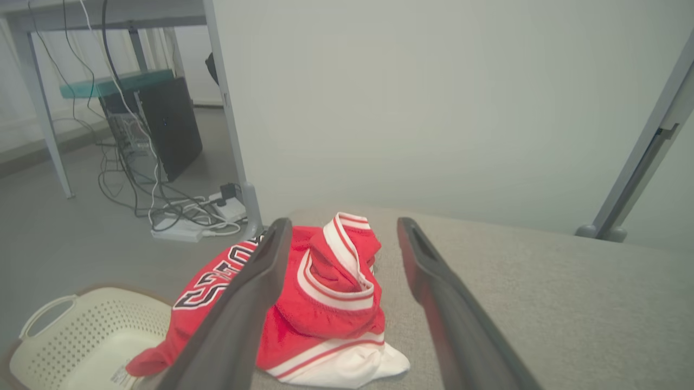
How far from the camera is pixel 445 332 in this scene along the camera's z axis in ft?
0.213

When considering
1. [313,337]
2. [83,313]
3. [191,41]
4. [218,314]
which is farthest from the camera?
[191,41]

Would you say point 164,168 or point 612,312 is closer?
point 612,312

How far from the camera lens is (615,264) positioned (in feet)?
1.129

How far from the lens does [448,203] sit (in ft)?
2.354

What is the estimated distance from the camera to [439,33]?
21.08 inches

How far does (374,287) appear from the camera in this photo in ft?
0.795

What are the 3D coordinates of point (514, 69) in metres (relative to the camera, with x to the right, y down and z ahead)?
(0.343, -0.286, 0.535)

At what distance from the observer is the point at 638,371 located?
0.712 feet

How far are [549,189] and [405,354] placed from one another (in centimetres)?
61.5

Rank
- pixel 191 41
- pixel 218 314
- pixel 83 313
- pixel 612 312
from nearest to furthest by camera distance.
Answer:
1. pixel 218 314
2. pixel 612 312
3. pixel 83 313
4. pixel 191 41

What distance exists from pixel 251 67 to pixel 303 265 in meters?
0.580

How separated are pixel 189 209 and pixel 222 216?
0.507 feet

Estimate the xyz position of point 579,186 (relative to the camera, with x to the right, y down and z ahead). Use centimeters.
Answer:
(55.1, -5.2, 61.3)

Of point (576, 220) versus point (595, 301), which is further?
point (576, 220)

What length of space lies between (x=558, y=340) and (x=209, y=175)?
1.637 metres

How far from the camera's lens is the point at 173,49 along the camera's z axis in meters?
2.936

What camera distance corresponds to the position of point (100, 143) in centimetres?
191.0

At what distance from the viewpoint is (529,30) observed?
0.496 meters

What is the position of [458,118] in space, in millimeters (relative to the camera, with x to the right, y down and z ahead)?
(256, -206, 608)

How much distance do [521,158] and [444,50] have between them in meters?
0.304

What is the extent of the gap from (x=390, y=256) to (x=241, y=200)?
0.990 metres

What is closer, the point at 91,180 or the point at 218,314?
the point at 218,314
